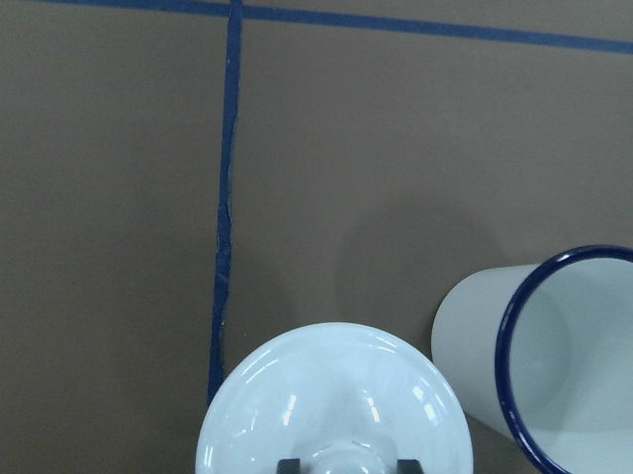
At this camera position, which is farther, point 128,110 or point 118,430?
point 128,110

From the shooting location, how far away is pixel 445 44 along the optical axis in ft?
1.046

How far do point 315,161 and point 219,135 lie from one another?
6.3 centimetres

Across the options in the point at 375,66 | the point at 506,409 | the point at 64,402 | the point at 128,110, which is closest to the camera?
the point at 506,409

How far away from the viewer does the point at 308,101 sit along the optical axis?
0.302 m

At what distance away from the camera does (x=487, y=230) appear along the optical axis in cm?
30.7

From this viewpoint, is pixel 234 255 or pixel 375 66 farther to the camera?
pixel 375 66

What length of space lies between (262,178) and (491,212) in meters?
0.154

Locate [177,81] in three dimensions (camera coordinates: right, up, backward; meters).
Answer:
(-0.089, 0.101, -0.294)

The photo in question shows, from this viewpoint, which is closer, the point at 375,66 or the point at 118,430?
the point at 118,430

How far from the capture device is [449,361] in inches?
10.24

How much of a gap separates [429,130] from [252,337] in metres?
0.178

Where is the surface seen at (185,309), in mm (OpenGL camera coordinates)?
(-80, -42, -278)

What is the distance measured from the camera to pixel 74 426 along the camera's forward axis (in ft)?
0.866

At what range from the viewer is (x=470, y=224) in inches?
12.04

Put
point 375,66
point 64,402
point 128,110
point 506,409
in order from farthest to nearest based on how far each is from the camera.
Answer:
point 375,66 → point 128,110 → point 64,402 → point 506,409

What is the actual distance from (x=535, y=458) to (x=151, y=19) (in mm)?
324

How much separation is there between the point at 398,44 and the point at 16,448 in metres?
0.344

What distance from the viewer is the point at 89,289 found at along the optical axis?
27.3 cm

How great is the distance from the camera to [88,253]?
276mm

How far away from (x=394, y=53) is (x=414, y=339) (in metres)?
0.192

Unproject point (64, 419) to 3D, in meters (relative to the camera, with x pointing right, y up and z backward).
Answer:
(-0.145, -0.104, -0.264)

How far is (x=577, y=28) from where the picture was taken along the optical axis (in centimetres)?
33.4
